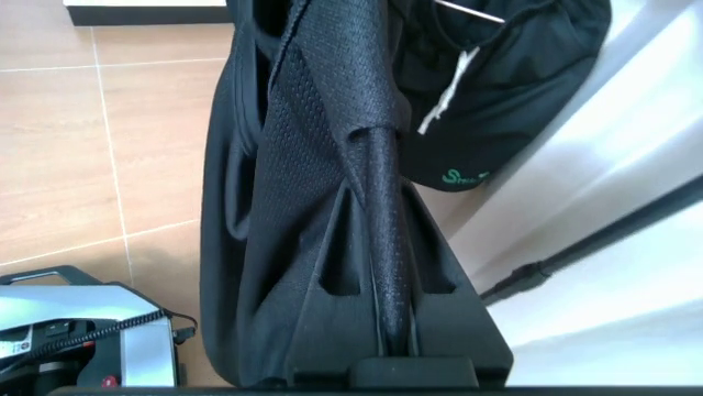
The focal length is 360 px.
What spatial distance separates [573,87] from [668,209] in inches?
11.64

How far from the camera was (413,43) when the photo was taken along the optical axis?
534 millimetres

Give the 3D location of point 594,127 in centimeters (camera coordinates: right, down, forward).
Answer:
(40.3, -11.3, 57.1)

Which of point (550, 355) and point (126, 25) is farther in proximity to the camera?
point (126, 25)

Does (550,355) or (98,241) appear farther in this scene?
(98,241)

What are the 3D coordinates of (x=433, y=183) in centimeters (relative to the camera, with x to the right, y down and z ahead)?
(18.5, -2.9, 76.8)

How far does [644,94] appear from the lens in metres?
0.522

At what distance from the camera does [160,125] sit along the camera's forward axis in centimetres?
138.1

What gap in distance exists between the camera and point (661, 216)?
329 mm

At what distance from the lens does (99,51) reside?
1.481 meters

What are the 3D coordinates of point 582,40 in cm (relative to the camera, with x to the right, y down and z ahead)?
(34.3, -22.7, 51.0)

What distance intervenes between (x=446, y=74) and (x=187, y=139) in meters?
1.129

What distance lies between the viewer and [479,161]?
68.8 cm

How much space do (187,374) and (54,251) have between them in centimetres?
56.2

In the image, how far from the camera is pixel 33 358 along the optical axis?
29.59 inches

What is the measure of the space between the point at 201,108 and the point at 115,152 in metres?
0.371

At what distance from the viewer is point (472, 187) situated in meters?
0.765

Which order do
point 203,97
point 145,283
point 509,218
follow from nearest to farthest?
point 509,218
point 145,283
point 203,97

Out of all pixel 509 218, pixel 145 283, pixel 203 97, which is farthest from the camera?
pixel 203 97

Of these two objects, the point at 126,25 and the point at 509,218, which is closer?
the point at 509,218

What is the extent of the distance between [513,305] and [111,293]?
3.173ft

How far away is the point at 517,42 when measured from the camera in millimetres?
533

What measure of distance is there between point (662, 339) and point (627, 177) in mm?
275
